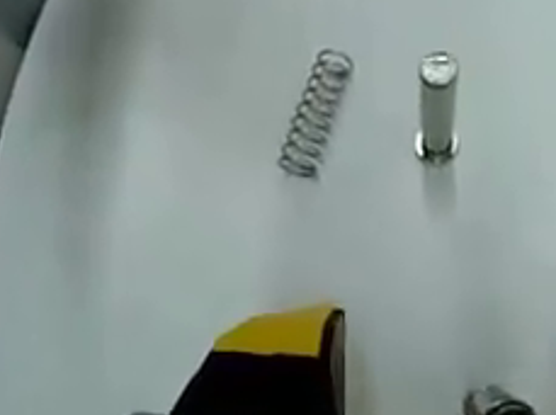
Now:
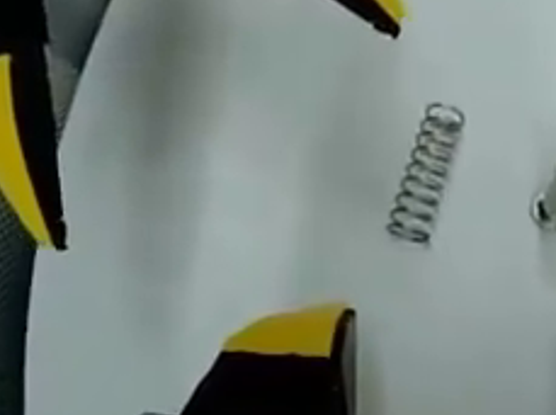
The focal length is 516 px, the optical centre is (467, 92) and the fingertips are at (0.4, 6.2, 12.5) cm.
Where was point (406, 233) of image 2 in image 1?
[295, 168]
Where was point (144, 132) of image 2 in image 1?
[75, 101]
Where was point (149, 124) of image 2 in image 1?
[79, 95]
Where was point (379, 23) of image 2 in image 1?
out of view
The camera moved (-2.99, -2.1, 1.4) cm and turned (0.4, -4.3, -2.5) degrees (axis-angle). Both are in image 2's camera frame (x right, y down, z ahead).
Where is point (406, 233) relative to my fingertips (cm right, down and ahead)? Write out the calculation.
Match in image 1: (295, 168)
Lens distortion: too large to triangulate
Depth ≈ 18.1 cm
Right of the camera ≈ -2.2 cm
Down from the camera ≈ 5.1 cm
Offset = (right, down, depth) − fingertips = (-2.2, 5.1, 18.1) − (0.4, 6.2, 12.5) = (-2.6, -1.1, 5.6) cm
Between the fingers? no
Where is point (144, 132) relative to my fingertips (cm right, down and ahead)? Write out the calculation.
Match in image 1: (75, 101)
Lens distortion: too large to triangulate
Depth ≈ 19.6 cm
Right of the camera ≈ -14.3 cm
Down from the camera ≈ 1.8 cm
Offset = (right, down, depth) − fingertips = (-14.3, 1.8, 19.6) − (0.4, 6.2, 12.5) = (-14.7, -4.4, 7.1) cm
Between the fingers? no
